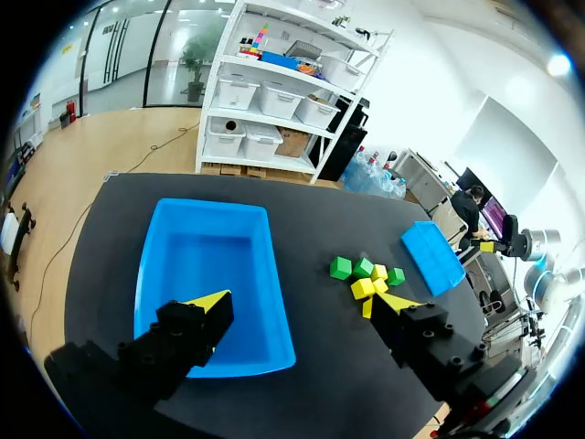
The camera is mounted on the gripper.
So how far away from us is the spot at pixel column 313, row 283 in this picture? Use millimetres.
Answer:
It's roughly 324 mm from the lens.
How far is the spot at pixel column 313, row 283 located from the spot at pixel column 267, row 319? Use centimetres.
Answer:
That's roughly 11.6 cm.
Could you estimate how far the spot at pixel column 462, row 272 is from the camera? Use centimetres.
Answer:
About 44.5 cm from the camera.
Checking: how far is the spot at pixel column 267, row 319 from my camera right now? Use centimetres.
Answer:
About 23.0 cm.
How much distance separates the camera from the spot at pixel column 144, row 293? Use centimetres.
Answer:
Depth: 15.5 cm.
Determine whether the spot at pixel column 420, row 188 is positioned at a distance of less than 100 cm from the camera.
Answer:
nope
